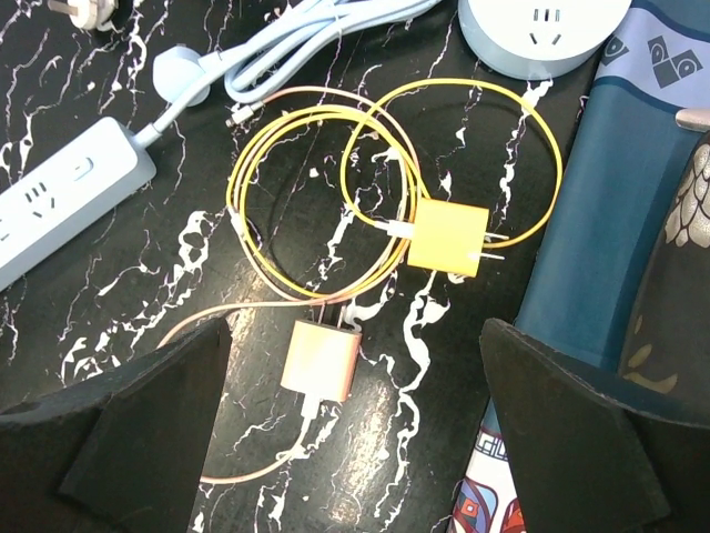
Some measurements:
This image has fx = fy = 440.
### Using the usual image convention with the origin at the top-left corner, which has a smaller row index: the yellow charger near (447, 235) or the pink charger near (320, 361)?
the yellow charger

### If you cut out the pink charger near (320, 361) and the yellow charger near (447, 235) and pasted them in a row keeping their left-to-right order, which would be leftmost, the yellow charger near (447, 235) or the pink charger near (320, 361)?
the pink charger

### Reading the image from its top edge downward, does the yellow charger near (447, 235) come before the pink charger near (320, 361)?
yes

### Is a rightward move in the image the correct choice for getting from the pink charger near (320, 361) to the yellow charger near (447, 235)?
yes

